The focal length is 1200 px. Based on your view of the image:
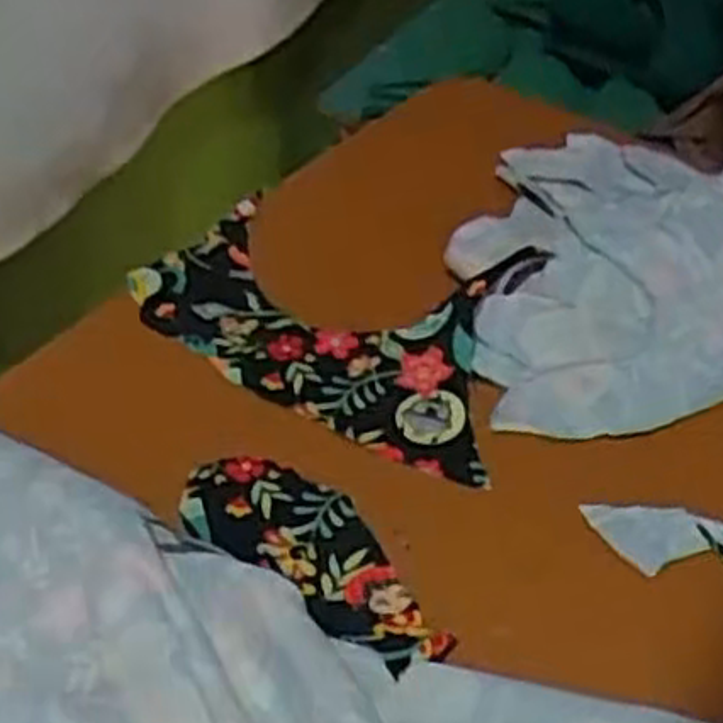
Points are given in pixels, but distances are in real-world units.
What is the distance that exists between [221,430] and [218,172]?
14.24 inches

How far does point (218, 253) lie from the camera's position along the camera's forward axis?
1.793 feet

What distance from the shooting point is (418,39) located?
797mm

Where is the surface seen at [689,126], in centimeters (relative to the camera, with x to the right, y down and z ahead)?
(19.3, -13.7, 71.3)

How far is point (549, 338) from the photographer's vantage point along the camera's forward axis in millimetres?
496

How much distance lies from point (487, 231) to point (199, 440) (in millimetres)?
156

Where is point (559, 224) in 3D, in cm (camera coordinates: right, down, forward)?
(8.8, -6.0, 53.7)

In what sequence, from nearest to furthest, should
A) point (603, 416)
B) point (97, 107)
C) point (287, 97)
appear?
point (603, 416), point (97, 107), point (287, 97)

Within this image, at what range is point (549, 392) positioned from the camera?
48.3 cm

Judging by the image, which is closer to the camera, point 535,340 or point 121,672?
point 121,672

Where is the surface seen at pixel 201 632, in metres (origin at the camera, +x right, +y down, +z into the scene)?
(-0.049, 0.082, 0.359)

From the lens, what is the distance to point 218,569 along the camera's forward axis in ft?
1.253

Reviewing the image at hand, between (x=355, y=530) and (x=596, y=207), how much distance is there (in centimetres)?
20.3

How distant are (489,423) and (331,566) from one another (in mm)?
93

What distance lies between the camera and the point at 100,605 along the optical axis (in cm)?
38.0

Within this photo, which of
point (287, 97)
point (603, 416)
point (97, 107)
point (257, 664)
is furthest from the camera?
point (287, 97)

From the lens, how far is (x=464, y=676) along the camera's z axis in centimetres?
37.9

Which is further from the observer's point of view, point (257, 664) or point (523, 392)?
point (523, 392)

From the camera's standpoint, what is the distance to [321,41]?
861mm

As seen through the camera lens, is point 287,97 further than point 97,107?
Yes

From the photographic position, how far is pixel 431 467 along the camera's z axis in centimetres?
45.9

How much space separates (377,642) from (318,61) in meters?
0.535

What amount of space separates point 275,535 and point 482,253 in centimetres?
16.3
